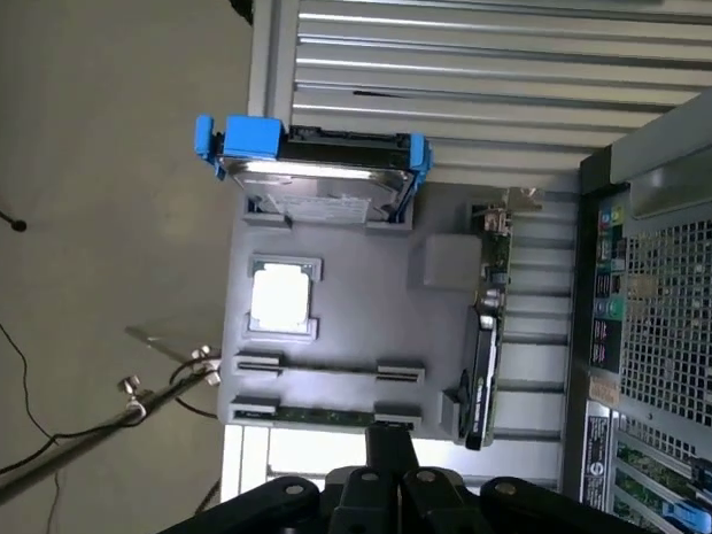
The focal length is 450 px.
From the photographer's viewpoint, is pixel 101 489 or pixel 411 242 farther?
pixel 101 489

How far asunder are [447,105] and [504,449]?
290mm

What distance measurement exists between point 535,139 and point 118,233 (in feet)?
3.840

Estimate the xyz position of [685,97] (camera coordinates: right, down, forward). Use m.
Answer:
(0.278, -0.144, 0.382)

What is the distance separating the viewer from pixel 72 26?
1.276m

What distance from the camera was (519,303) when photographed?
37.4 centimetres

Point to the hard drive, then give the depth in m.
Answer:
(312, 186), 0.246 m

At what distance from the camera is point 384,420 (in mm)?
343

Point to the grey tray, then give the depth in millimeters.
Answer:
[364, 302], 364 millimeters

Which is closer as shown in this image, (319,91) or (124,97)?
(319,91)

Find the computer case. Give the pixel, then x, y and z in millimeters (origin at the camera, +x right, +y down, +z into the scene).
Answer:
[651, 279], at (191, 8, 290)

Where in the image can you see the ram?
[324, 417]

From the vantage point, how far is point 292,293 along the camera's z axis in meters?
0.350

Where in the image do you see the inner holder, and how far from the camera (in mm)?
(324,368), 358 mm

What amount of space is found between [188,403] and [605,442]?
1.089 meters

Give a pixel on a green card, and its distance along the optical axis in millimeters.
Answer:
(485,337), 287 millimeters

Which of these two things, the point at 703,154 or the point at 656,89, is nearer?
the point at 703,154

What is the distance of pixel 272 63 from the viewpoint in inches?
15.23

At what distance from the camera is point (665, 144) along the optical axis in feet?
0.882

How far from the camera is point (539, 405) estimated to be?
0.368 m

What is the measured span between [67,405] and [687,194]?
1.416m

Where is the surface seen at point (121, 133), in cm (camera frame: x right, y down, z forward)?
(-65.6, -37.3, 125.1)

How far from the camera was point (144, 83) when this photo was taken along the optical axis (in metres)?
1.261
